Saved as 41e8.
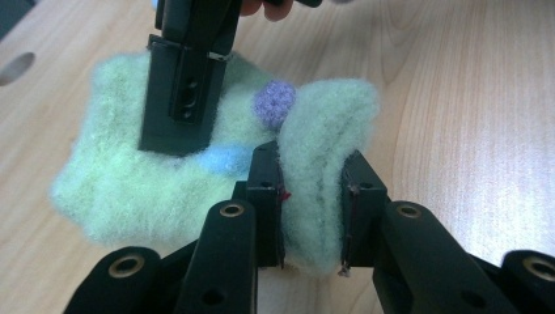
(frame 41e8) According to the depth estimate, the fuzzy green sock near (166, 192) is 8.8 cm from the camera.
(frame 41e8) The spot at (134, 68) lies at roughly 11.7 cm from the camera.
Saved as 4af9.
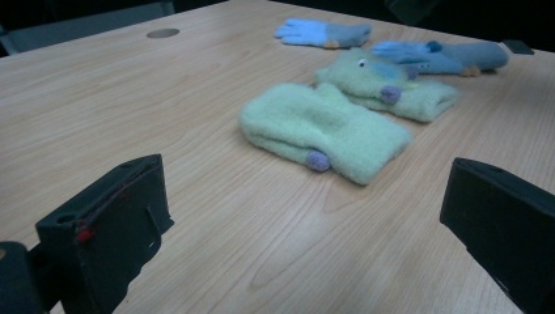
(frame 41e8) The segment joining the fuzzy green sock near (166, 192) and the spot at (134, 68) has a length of 6.1 cm.
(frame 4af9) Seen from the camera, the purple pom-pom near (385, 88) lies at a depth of 24.1 cm.
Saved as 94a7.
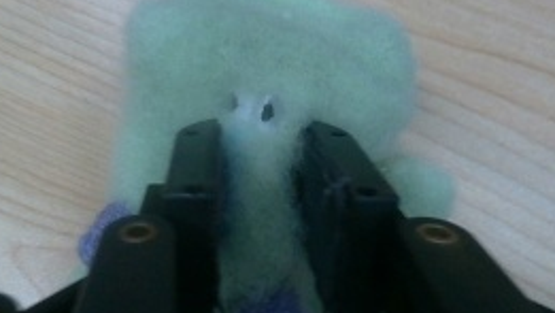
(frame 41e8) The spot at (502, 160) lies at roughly 12.7 cm from the camera.
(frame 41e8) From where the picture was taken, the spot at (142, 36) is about 26.8 cm away.
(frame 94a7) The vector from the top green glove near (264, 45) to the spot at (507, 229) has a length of 9.8 cm.
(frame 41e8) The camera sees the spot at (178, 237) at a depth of 9.3 cm.
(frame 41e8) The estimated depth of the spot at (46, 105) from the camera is 25.9 cm.
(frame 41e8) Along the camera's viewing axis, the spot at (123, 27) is 28.9 cm out.
